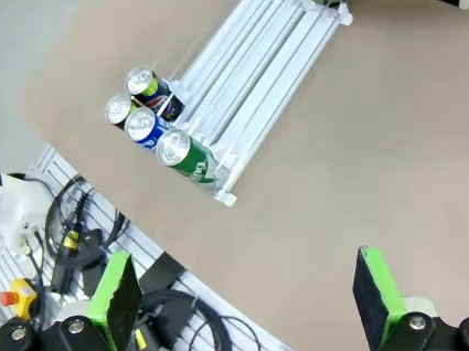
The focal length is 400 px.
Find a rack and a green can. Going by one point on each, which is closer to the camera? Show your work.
Rack: at (238, 84), depth ≈ 68.8 cm
Green can: at (180, 150), depth ≈ 51.3 cm
Compare the depths: 51.3 < 68.8
Closer: green can
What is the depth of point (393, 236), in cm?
51.5
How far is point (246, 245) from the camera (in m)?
0.583
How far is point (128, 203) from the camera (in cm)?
68.6
